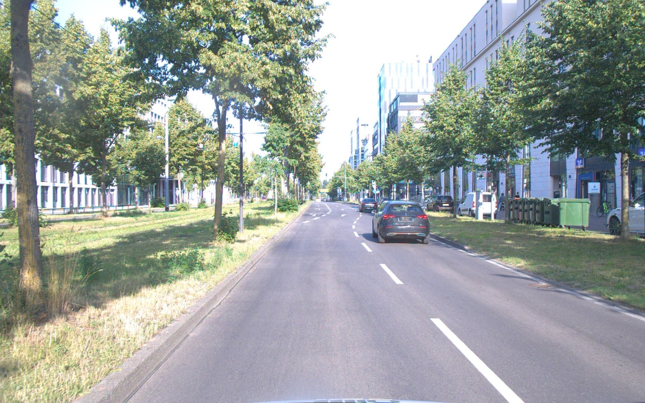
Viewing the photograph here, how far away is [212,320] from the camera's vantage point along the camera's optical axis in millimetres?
6791

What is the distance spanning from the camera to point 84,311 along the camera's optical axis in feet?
20.2

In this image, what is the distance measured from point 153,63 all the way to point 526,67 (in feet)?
37.9

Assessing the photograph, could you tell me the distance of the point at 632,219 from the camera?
1868 centimetres

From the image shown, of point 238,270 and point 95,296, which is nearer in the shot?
point 95,296

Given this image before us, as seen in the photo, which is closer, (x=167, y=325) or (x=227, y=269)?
(x=167, y=325)

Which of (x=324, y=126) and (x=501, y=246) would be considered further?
(x=324, y=126)

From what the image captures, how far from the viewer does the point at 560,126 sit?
18.5m

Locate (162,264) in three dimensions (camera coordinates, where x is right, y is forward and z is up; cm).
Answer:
(-324, 1067, -124)

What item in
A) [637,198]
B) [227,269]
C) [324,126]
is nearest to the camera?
[227,269]

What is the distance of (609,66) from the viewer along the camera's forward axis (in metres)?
14.4

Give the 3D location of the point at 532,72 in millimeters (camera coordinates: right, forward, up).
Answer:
(6330, 16780, 3722)

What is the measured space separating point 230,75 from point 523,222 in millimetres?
16277

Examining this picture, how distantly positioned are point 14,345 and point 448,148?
105 feet

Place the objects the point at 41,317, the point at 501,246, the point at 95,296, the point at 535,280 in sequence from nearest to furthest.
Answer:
the point at 41,317
the point at 95,296
the point at 535,280
the point at 501,246

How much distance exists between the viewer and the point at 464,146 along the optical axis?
33696 millimetres

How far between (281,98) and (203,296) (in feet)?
33.9

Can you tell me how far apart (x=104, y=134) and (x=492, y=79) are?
2326 centimetres

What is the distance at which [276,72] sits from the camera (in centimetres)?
1428

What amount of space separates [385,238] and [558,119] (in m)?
6.80

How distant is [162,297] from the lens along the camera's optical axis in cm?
712

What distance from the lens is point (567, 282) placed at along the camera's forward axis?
1035 cm

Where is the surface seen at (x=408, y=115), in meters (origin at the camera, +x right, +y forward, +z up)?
(8.24, 55.49, 8.13)
